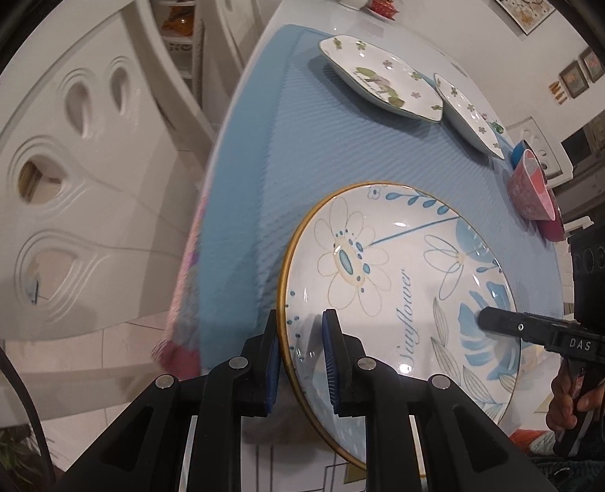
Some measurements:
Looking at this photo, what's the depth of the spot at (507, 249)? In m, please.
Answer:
0.257 metres.
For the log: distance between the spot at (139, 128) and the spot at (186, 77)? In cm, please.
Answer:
80.1 centimetres.
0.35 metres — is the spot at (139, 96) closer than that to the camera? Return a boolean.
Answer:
True
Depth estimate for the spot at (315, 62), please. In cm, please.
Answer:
25.0 centimetres.
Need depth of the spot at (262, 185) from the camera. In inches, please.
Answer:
6.6 inches.
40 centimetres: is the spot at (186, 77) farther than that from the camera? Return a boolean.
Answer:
True
